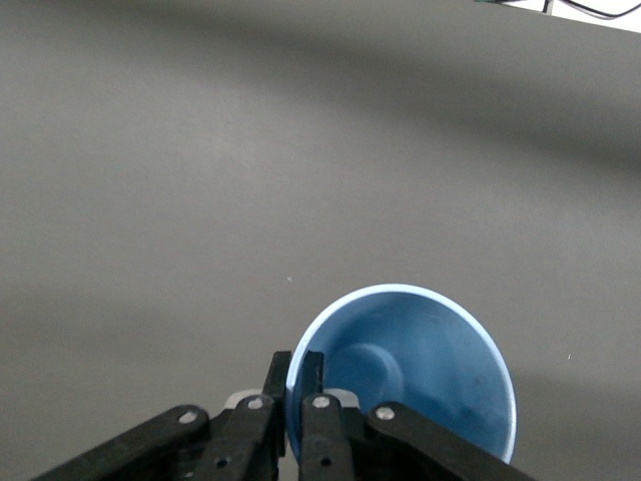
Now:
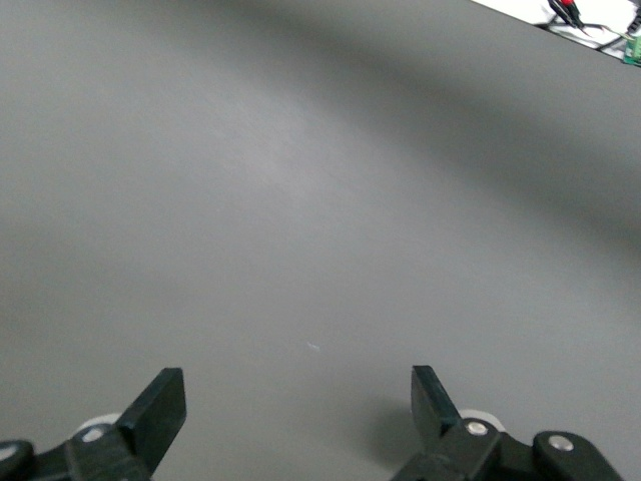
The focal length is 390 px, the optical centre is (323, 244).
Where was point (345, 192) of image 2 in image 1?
[283, 150]
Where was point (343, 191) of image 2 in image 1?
[281, 150]
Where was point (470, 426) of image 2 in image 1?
on the gripper
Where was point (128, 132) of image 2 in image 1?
[92, 140]
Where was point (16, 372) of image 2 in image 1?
[45, 361]
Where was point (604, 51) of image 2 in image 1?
out of view
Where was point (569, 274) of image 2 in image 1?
[471, 175]
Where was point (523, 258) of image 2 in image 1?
[433, 170]
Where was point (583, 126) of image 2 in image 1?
[457, 58]
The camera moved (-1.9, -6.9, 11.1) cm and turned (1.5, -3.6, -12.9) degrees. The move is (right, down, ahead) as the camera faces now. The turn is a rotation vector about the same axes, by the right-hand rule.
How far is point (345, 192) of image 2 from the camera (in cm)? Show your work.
Same point in image 1: (283, 150)
Lens distortion: small
Without the rotation = (283, 150) rotated by (-1.5, 3.6, 12.9) degrees = (328, 157)
Disparity in y = 157 - 192 = -35 px
Pixels from centre = 157 - 244 = -87 px
Depth = (focal length · move down - pixels from centre · move ahead) / disparity = (390 · (-6.9) - (-87) · 11.1) / (-35) = (-2691 - (-965.7)) / (-35) = -1725.3 / (-35) = 49.3 cm
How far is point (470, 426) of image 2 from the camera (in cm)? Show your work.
Same point in image 1: it moves with the camera, so can't triangulate
Depth ≈ 10.5 cm
